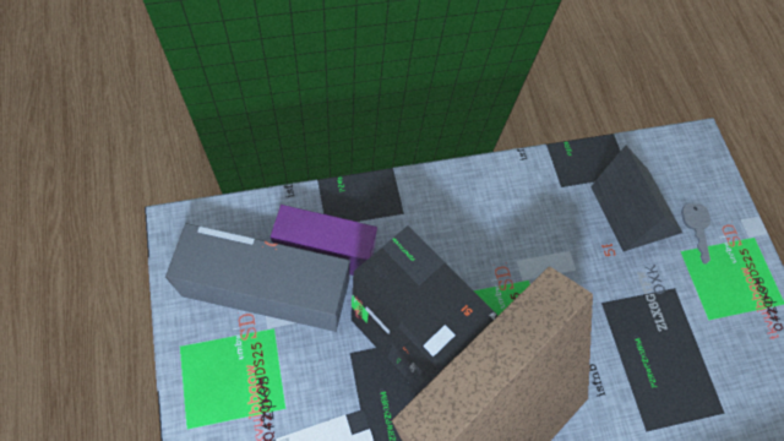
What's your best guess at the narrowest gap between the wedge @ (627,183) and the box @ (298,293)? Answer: 237 mm.
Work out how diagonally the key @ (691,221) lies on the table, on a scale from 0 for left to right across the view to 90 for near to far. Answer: 90°.
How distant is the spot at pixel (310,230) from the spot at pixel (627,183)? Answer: 261 mm.
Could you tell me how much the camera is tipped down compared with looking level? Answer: 67°.
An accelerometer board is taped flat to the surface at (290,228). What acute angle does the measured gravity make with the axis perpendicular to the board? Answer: 0°.
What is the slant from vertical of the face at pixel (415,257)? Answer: 90°.
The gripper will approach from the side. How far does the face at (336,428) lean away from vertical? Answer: 90°.
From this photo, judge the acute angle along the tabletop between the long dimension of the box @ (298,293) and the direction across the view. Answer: 12°.
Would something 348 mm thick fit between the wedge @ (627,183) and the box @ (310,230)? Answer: No.
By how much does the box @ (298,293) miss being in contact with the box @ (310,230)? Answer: 5 mm.
